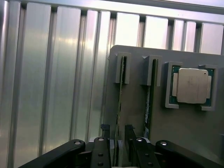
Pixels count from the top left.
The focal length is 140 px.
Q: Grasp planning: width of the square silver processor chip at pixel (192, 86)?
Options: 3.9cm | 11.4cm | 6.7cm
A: 3.9cm
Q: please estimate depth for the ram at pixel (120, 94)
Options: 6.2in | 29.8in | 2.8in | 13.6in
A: 6.2in
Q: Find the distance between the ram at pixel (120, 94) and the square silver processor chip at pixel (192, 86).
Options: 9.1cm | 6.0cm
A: 9.1cm
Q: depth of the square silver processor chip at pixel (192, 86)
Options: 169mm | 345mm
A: 169mm
